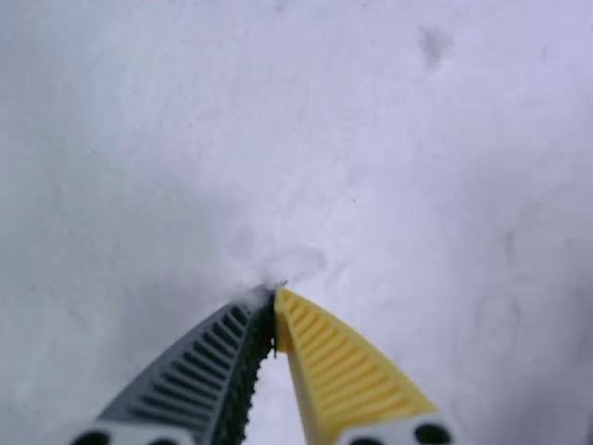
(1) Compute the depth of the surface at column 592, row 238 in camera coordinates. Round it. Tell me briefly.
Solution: About 18 centimetres.
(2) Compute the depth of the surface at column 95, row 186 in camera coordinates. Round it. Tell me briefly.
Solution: About 16 centimetres.
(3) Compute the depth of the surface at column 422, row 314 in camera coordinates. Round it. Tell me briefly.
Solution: About 17 centimetres.
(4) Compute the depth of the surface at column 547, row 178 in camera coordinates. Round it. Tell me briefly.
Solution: About 18 centimetres.
